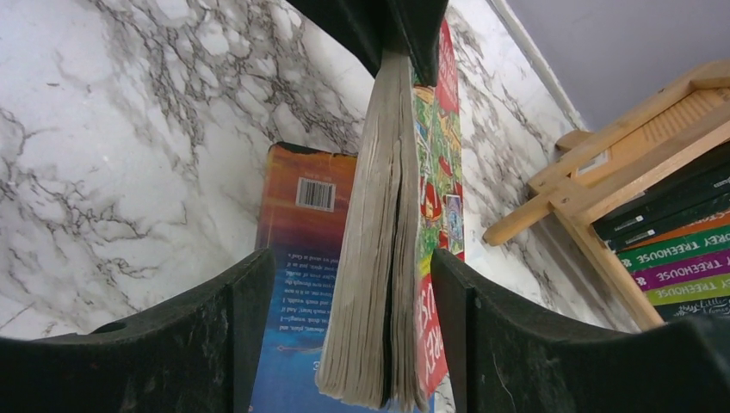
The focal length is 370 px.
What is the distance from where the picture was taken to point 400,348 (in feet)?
0.459

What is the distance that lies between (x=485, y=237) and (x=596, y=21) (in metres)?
0.309

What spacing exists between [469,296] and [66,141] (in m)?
0.285

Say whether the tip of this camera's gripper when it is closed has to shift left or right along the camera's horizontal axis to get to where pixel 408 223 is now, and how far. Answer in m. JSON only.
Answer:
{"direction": "right", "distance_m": 0.023}

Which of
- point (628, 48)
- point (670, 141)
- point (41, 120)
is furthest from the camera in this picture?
point (628, 48)

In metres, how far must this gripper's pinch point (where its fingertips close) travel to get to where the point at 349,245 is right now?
0.009

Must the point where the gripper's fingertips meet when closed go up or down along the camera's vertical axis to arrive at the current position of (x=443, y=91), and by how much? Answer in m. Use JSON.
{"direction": "up", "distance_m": 0.086}

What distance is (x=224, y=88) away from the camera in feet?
1.001

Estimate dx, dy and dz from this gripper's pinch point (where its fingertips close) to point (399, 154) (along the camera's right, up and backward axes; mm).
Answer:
(20, 40, -2)

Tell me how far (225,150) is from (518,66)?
1.265 feet

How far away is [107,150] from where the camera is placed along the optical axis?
259 millimetres

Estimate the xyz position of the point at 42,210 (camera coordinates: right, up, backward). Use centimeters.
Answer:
(-20.9, -0.1, -23.6)

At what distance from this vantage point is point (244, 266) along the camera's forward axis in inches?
4.74

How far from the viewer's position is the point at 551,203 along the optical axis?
1.147 ft

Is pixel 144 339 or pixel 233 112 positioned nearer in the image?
pixel 144 339

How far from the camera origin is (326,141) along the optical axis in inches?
13.21

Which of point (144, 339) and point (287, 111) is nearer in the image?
point (144, 339)

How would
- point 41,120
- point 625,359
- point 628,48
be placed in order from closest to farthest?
1. point 625,359
2. point 41,120
3. point 628,48

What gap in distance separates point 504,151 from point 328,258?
26.2 cm

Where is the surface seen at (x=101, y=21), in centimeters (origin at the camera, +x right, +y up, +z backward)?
(-19.9, 14.0, -27.5)

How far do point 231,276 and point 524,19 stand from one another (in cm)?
54.4

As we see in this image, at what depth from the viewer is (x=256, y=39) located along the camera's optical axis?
1.074 ft

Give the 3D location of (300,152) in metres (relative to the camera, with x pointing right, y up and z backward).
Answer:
(-0.053, 0.044, -0.294)

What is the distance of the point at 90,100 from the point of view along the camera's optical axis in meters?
0.261

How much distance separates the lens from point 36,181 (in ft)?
0.781

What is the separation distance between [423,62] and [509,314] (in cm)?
11.4

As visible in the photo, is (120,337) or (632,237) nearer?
(120,337)
